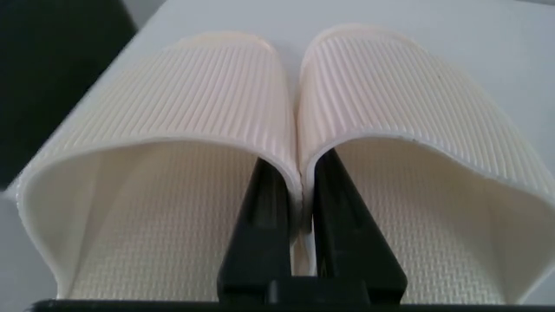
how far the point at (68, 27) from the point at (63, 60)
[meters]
They're about 0.048 meters apart.

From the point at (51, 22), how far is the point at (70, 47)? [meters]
Approximately 0.036 meters.

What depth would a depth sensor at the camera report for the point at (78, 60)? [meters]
0.415 meters, roughly.

